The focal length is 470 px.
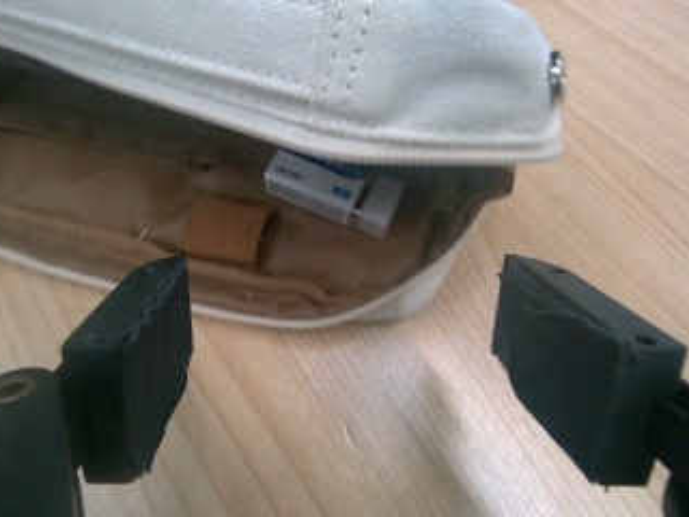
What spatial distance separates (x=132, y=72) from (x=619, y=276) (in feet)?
0.510

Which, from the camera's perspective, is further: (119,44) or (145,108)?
(145,108)

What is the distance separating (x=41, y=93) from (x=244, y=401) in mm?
149

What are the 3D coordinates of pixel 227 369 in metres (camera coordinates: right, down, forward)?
(-0.037, 0.035, 0.143)

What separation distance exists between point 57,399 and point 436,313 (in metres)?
0.115

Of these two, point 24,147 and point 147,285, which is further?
point 24,147

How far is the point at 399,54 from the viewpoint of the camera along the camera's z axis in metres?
0.089

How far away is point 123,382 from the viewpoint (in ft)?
0.211

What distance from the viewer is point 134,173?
16.8 cm

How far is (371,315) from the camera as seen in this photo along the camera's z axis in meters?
0.148

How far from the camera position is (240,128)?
0.101m

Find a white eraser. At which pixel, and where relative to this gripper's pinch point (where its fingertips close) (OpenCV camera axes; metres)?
(336, 192), offset (-0.001, -0.027, 0.034)

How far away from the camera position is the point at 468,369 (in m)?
0.144

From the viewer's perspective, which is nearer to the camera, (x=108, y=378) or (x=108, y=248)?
(x=108, y=378)

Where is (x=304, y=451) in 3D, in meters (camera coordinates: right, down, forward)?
(-0.012, 0.055, 0.133)

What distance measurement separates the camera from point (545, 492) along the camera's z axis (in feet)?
0.428

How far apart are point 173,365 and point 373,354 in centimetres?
7.5

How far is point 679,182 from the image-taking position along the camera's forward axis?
17.4cm
